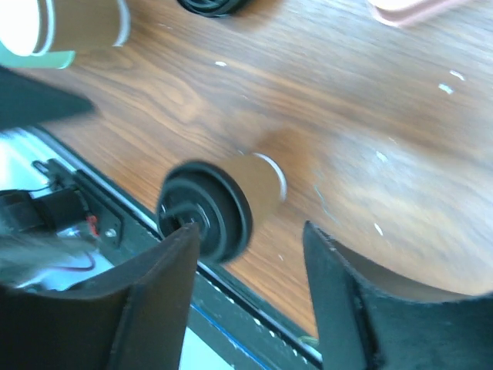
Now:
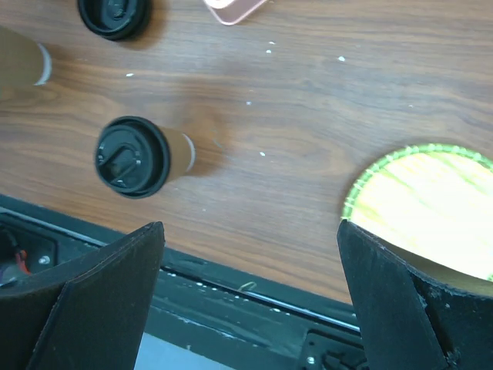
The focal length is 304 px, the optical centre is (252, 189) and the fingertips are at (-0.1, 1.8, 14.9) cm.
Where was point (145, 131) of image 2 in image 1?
[219, 189]
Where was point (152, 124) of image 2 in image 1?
[229, 180]
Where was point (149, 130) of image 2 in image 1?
[225, 189]
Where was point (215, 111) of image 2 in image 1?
[327, 151]
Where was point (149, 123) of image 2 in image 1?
[224, 178]
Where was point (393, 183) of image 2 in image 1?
out of view
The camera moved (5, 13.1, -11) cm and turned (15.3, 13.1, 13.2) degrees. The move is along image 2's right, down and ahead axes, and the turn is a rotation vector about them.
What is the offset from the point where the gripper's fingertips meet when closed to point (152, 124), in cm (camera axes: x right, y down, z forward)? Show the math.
In image 1: (229, 180)
Lens distortion: small
With the camera's turn undone = (229, 180) rotated by (-15.3, -13.1, -13.2) degrees = (163, 278)
Shift in y = 278 − 124 = 154 px
Pixels from centre = 278 − 189 = 89 px
Depth = (focal length × move down − pixels from centre × move ahead) / shift = (304 × 13.1 − 89 × (-11)) / 154 = (3982.4 − (-979)) / 154 = 4961.4 / 154 = 32.2 cm
Right of the camera = (x − centre x) × depth / focal length = (152 − 252) × 32.2 / 304 = -10.6 cm
Down from the camera = (y − centre y) × depth / focal length = (124 − 189) × 32.2 / 304 = -6.9 cm
From the fingertips = (right, down, depth) − fingertips = (-10.6, -6.9, 32.2) − (-0.1, 1.8, 14.9) = (-10.5, -8.7, 17.3) cm
Between the fingers? no
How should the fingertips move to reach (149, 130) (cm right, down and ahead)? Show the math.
In image 1: (225, 189)
Lens distortion: small
With the camera's turn undone = (225, 189) rotated by (-15.3, -13.1, -13.2) degrees = (161, 289)
Shift in y = 289 − 130 = 159 px
Pixels from centre = 289 − 189 = 100 px
Depth = (focal length × move down − pixels from centre × move ahead) / shift = (304 × 13.1 − 100 × (-11)) / 159 = (3982.4 − (-1100)) / 159 = 5082.4 / 159 = 32.0 cm
Right of the camera = (x − centre x) × depth / focal length = (149 − 252) × 32.0 / 304 = -10.8 cm
Down from the camera = (y − centre y) × depth / focal length = (130 − 189) × 32.0 / 304 = -6.2 cm
From the fingertips = (right, down, depth) − fingertips = (-10.8, -6.2, 32.0) − (-0.1, 1.8, 14.9) = (-10.7, -8.0, 17.1) cm
Between the fingers? no
